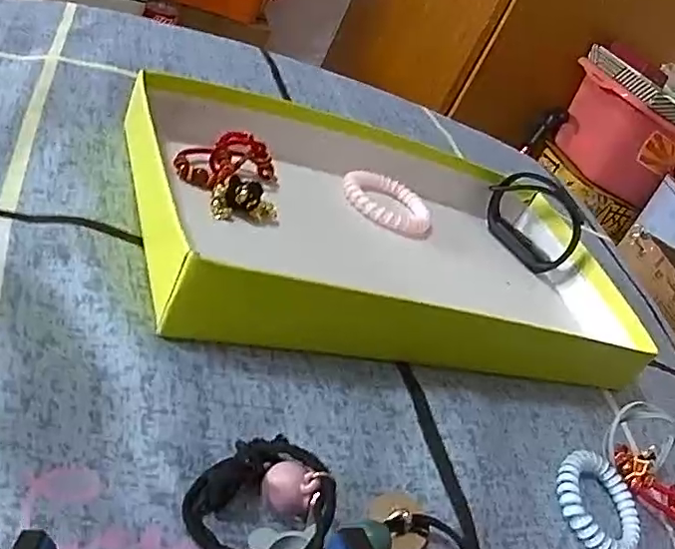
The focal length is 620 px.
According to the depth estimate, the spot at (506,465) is 22.6 cm from the camera.
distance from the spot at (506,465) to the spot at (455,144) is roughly 34.0 cm
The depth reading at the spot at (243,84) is 40.3 cm.
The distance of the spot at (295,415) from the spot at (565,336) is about 13.8 cm.
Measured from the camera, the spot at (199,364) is 19.0 cm away.
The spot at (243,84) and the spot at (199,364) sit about 26.7 cm from each other.
